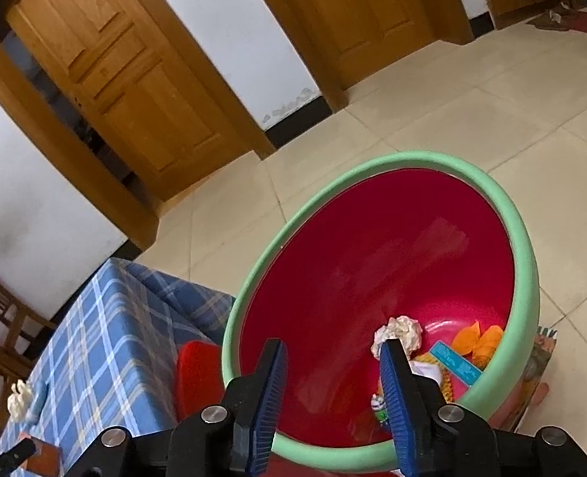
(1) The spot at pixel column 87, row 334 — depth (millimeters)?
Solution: Maybe 393 mm.
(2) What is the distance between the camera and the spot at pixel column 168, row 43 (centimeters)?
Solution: The spot at pixel column 168, row 43 sits about 147.5 cm away.
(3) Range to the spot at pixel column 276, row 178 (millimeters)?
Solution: 1564 mm.
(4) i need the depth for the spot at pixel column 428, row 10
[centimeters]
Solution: 163.0 cm.
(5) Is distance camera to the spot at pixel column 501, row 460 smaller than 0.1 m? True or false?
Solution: true
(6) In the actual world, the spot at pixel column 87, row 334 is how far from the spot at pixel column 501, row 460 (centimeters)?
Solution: It comes to 47.5 cm.
